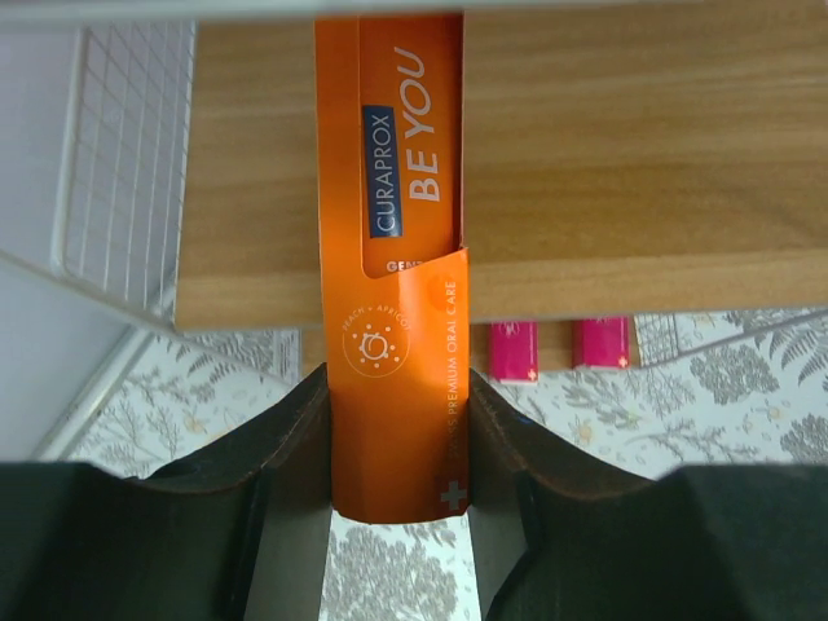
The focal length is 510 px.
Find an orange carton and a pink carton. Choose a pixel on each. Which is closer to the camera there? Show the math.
Orange carton: at (390, 71), depth ≈ 11.5 cm
Pink carton: at (512, 339), depth ≈ 39.9 cm
Depths: 11.5 < 39.9
Answer: orange carton
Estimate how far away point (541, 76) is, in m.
0.222
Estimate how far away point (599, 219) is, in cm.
20.6
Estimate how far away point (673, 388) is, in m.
0.438
